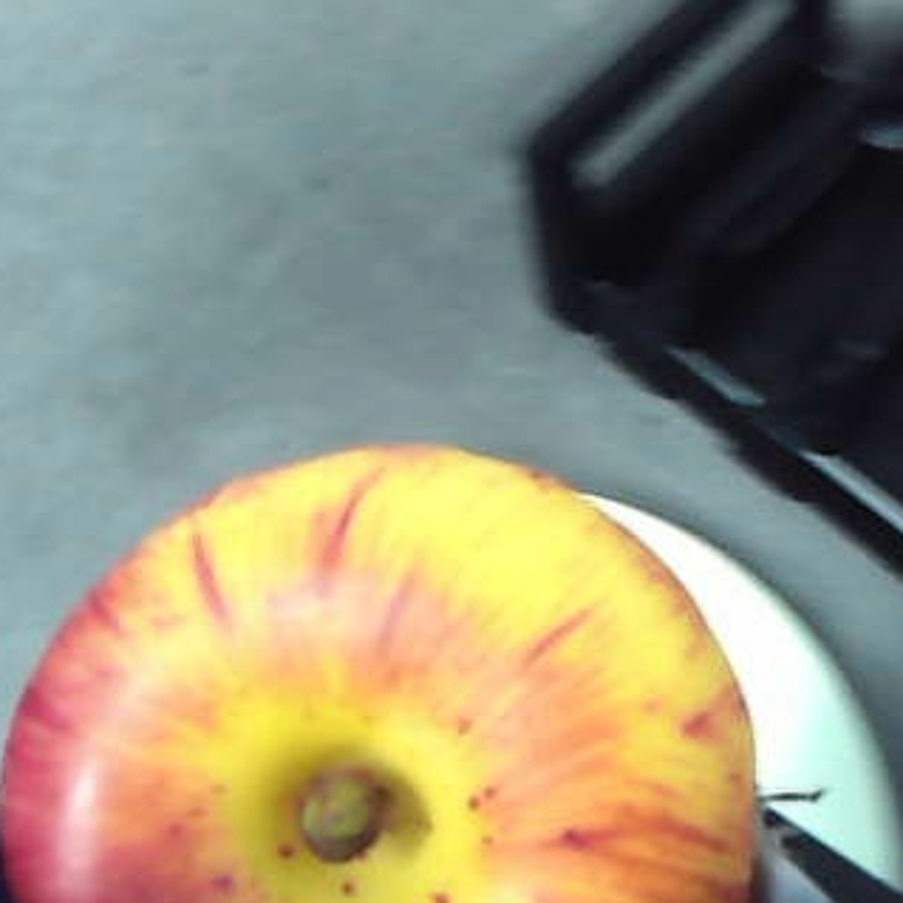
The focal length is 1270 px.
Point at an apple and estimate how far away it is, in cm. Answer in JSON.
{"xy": [377, 819], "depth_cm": 11.3}
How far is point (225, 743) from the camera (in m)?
0.114
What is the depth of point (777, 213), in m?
0.369
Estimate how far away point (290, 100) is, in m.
0.456
